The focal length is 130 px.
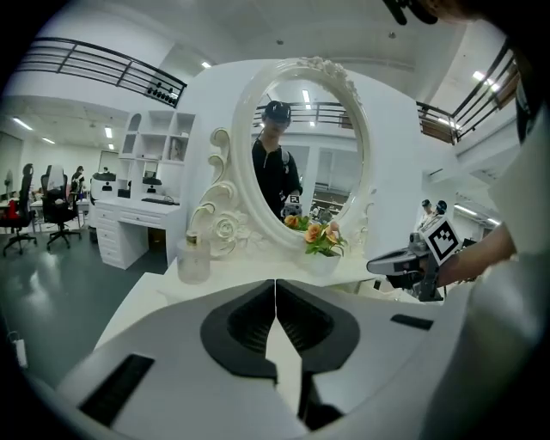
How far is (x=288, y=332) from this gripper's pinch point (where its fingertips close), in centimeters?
4.7

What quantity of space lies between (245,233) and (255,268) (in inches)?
3.87

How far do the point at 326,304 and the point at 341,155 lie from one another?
3.221 metres

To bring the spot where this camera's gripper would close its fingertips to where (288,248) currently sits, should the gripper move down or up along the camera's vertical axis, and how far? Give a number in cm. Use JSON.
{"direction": "down", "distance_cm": 3.8}

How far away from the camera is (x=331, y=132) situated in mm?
2507

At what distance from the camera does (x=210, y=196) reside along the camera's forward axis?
28.6 centimetres

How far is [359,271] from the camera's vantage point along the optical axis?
1.307 feet

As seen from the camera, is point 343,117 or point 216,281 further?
point 343,117

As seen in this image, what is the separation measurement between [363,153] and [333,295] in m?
0.595

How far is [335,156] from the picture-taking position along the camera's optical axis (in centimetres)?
259.2

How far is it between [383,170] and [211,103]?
77.87 inches

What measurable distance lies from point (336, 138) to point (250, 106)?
3067 millimetres

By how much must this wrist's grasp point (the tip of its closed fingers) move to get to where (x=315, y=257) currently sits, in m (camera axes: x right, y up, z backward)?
(0.107, -0.055, -0.228)

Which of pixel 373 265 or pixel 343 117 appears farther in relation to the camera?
pixel 343 117

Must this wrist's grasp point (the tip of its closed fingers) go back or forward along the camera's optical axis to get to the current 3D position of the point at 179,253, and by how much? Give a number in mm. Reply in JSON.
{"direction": "forward", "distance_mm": 90}

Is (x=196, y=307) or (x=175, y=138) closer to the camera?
(x=196, y=307)

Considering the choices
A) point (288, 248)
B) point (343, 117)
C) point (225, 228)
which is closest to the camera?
point (225, 228)

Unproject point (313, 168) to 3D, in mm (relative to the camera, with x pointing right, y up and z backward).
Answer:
(906, 1139, -2819)

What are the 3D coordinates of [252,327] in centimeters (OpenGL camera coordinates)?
(-1.5, -7.4, -7.1)

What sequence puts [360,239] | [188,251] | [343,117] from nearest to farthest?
1. [188,251]
2. [360,239]
3. [343,117]

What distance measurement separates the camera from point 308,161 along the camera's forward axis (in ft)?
9.270

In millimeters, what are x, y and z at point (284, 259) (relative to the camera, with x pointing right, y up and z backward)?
(31, -128, -391)

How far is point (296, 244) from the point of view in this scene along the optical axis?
0.374 meters

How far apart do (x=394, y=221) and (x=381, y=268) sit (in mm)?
598

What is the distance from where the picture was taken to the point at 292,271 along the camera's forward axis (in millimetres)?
349

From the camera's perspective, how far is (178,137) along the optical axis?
119.3 centimetres

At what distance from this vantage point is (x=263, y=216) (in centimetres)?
32.7
